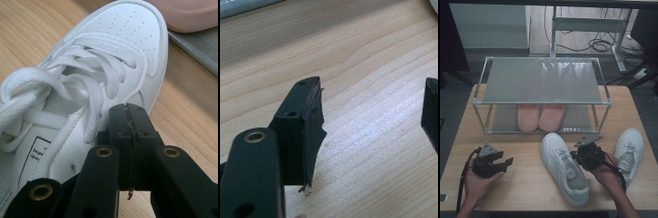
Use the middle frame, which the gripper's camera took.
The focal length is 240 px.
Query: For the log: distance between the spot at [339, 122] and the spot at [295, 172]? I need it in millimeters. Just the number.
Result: 67
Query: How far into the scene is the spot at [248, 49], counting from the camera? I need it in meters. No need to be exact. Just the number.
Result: 0.17
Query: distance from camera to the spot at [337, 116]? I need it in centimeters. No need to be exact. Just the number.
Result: 15
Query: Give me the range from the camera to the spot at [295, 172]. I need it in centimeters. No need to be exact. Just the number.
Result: 8
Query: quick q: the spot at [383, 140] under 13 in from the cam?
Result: yes
